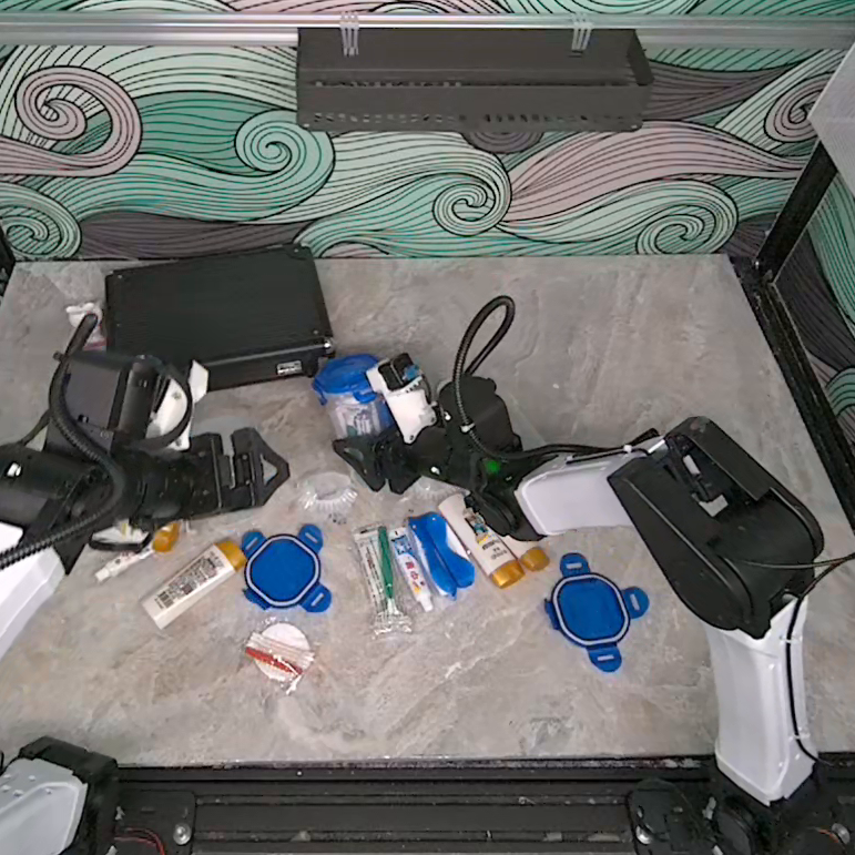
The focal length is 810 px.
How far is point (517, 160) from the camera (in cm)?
115.2
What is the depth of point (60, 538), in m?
0.483
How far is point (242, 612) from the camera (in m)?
0.888
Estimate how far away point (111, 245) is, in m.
1.255
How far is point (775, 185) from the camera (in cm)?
117.1
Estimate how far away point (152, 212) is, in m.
1.243
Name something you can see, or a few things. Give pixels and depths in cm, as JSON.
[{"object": "blue toothbrush packet", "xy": [447, 566], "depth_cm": 92.1}, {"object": "round red white packet", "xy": [281, 651], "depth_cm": 85.9}, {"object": "white tube orange cap", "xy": [227, 558], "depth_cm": 91.0}]
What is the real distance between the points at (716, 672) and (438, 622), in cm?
33.3
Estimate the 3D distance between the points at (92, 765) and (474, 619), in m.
0.417
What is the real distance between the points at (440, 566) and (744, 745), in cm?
36.0
